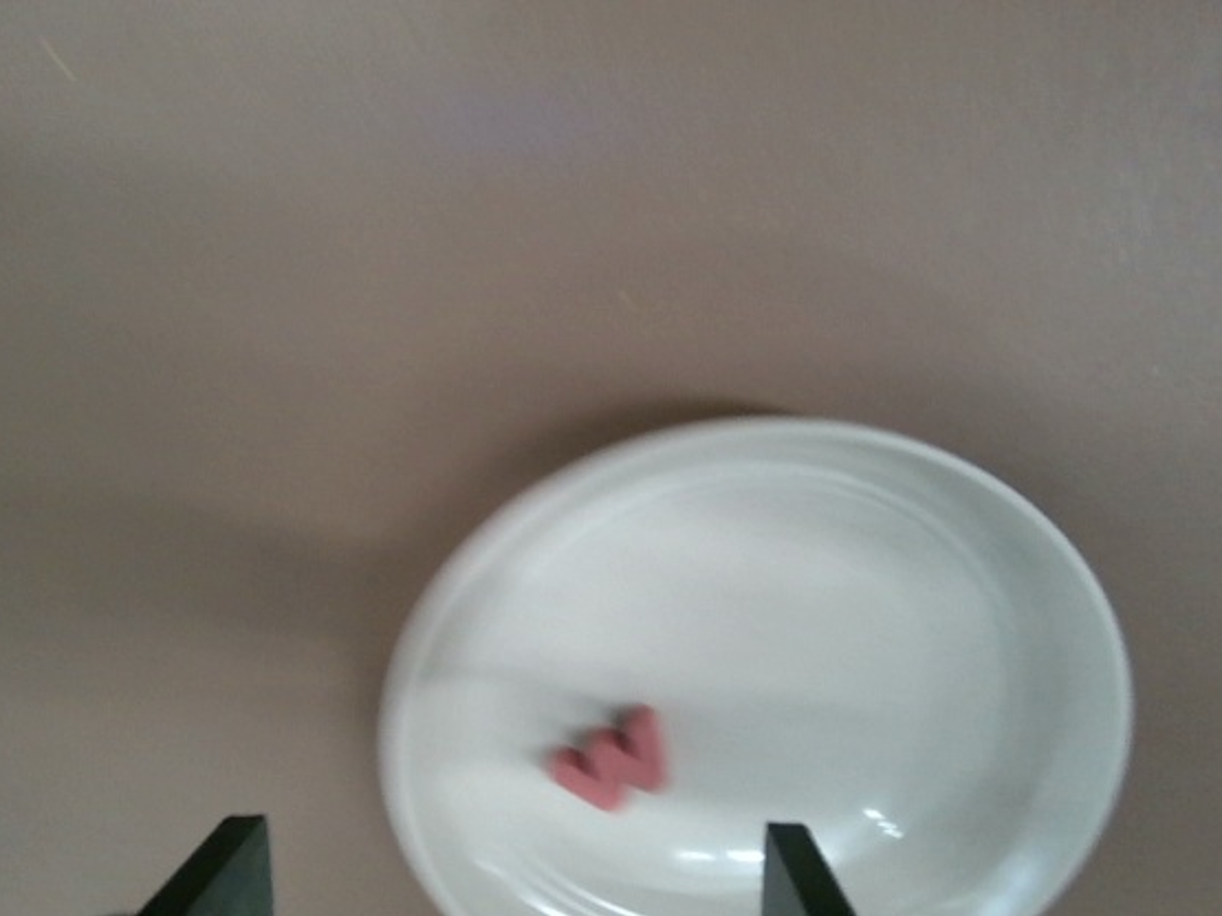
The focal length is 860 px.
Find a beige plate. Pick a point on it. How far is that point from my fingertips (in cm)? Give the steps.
Where the fingertips would meet: pixel (524, 842), depth: about 16.4 cm
Beige plate: pixel (928, 573), depth: about 22.8 cm
Ahead = object depth - fingertip depth = 22.8 - 16.4 = 6.4 cm
Right of the fingertips: about 10.4 cm
Down from the fingertips: about -4.9 cm
Total distance = sqrt(ahead^2 + right^2 + down^2) = sqrt(6.4^2 + 10.4^2 + (-4.9)^2) = 13.2 cm
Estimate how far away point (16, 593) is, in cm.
24.1
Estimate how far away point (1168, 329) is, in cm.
21.2
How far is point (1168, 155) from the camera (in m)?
0.197
